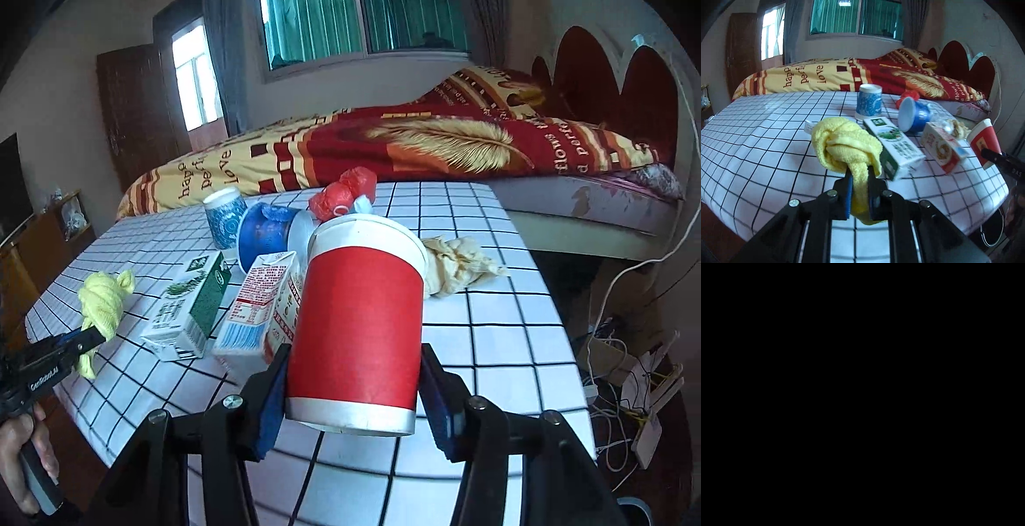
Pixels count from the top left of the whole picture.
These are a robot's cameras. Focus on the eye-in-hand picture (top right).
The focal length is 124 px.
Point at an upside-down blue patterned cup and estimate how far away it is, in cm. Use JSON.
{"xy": [869, 103], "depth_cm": 28.0}
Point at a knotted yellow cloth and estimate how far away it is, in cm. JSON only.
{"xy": [842, 145], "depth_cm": 10.4}
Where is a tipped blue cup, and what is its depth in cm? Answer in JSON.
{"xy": [913, 115], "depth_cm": 23.3}
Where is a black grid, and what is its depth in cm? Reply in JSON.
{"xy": [762, 145], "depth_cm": 20.6}
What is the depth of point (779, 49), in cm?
189.3
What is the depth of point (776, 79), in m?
0.476
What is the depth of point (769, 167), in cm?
16.9
